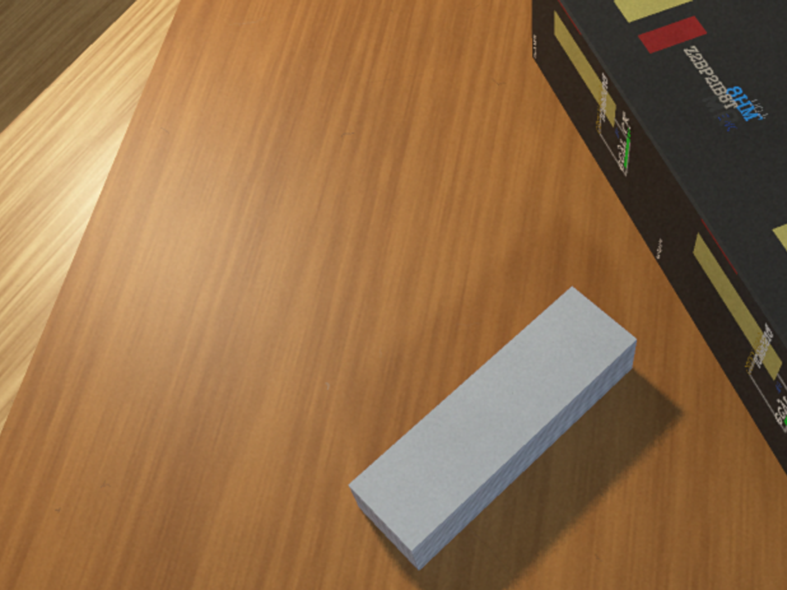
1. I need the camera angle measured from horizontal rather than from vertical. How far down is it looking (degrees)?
58°
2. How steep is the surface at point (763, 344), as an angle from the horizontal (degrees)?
90°
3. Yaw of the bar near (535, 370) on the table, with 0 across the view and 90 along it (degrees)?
41°
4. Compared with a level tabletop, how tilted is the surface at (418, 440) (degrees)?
0°
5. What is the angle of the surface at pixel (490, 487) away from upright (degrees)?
0°
